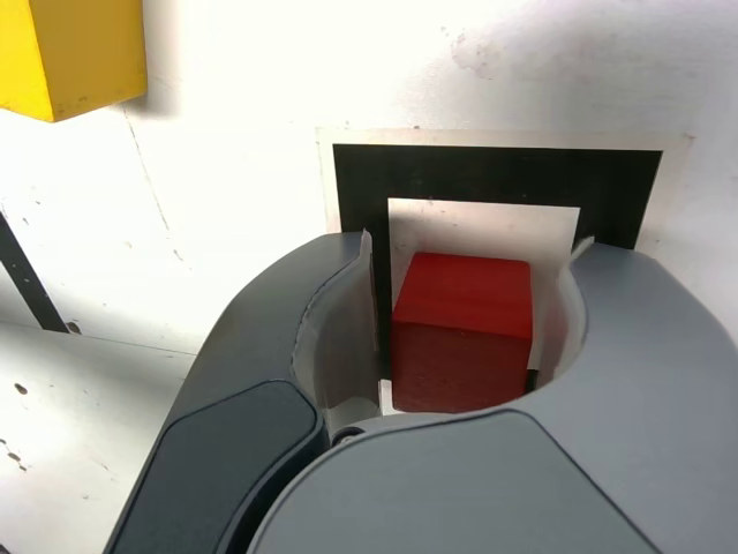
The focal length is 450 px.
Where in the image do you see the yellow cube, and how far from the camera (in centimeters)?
(73,52), 12.3 centimeters

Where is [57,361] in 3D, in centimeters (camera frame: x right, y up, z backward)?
(-18.8, -5.1, -27.2)

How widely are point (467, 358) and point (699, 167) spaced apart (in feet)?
0.275

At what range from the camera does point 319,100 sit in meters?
0.143

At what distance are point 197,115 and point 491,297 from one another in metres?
0.117

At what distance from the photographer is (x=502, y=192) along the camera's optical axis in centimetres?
14.3

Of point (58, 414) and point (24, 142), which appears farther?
point (58, 414)

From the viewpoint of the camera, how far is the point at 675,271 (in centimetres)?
14.2

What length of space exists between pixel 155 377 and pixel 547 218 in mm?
221

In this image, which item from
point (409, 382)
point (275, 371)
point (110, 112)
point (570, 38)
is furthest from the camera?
point (110, 112)

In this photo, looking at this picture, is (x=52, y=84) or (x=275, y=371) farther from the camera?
(x=52, y=84)

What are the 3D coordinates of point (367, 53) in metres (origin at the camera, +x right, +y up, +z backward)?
(0.001, 0.066, -0.131)

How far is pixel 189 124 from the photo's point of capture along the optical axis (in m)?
0.159

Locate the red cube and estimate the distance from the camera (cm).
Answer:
(461, 324), 12.9 cm

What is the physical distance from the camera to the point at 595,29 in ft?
0.373

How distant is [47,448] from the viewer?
347 millimetres

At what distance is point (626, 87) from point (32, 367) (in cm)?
34.3

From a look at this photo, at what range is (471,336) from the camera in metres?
0.128

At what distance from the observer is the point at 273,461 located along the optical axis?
0.208ft

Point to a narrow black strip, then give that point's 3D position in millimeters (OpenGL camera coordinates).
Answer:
(25, 276), at (-178, 1, -234)
